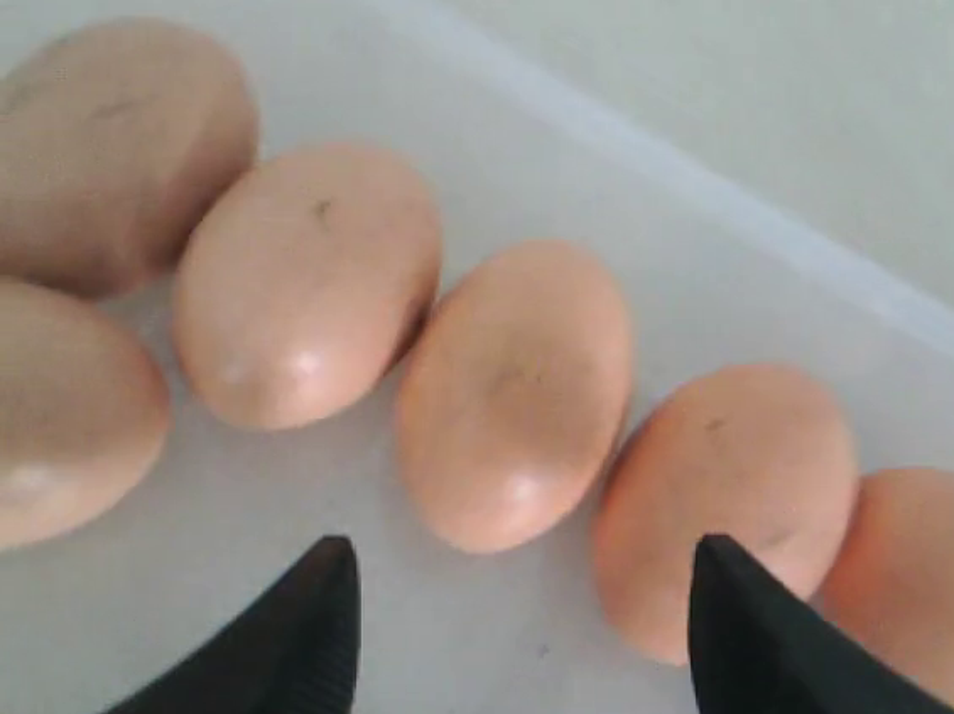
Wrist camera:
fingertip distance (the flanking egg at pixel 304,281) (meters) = 0.063
